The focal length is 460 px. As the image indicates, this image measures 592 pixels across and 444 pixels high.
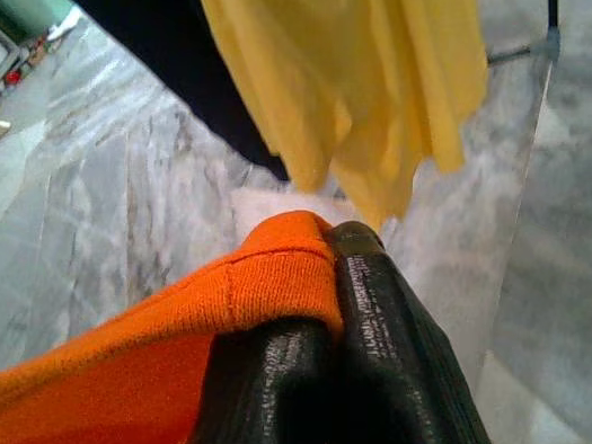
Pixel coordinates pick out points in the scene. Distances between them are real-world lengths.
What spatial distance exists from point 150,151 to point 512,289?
3.393 ft

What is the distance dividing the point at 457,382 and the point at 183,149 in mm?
1311

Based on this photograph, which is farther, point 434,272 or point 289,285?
point 434,272

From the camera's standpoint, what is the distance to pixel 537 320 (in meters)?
0.745

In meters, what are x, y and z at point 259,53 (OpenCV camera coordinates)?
(-0.032, -0.148, 0.408)

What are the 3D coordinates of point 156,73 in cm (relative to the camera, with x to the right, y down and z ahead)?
(-13.8, -14.5, 45.6)

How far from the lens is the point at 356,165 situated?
58.8 centimetres

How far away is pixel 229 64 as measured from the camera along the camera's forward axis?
0.447 metres

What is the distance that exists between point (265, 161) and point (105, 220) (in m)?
0.843

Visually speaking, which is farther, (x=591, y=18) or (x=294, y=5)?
(x=591, y=18)

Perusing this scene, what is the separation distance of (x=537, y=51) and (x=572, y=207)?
38.1 centimetres

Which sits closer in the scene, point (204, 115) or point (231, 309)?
point (231, 309)

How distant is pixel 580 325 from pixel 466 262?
0.202m

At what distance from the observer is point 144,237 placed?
1.174 m

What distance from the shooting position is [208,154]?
1254mm

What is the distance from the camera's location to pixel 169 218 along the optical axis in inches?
46.41

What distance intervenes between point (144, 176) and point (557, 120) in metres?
1.027

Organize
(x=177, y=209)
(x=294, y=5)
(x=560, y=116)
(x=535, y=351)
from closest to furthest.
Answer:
(x=294, y=5), (x=535, y=351), (x=560, y=116), (x=177, y=209)

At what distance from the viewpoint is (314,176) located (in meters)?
0.482

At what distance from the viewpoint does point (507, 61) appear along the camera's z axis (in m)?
1.032

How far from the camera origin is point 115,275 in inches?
44.83

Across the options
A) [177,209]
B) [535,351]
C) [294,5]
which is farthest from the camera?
[177,209]

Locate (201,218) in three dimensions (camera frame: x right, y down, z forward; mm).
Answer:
(-234, -9, 1137)
